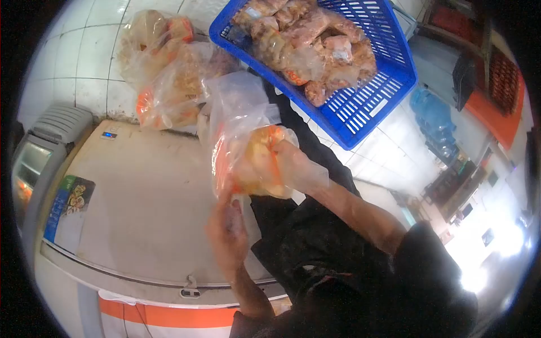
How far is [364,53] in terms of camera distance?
608 millimetres

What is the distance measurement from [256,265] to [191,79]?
69.6 cm

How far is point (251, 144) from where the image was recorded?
12.56 inches

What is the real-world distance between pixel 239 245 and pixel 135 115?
948 mm

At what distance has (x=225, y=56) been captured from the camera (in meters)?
0.532

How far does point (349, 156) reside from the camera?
1.524m

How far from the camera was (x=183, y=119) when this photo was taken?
2.437ft

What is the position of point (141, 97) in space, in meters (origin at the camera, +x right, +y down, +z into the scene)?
(-0.578, -0.314, 0.524)

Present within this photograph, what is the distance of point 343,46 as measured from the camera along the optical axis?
58.6cm

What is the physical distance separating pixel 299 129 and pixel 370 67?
0.513 m

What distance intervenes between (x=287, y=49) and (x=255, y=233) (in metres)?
0.706

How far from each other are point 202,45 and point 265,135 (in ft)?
1.493

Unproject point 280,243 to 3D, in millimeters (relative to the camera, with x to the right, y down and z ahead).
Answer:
(15, 209, 461)

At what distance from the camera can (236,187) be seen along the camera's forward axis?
0.956 ft

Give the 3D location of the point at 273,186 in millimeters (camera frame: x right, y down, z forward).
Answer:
(-4, 30, 320)

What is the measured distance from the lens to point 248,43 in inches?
21.40

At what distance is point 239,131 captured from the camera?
0.332 metres
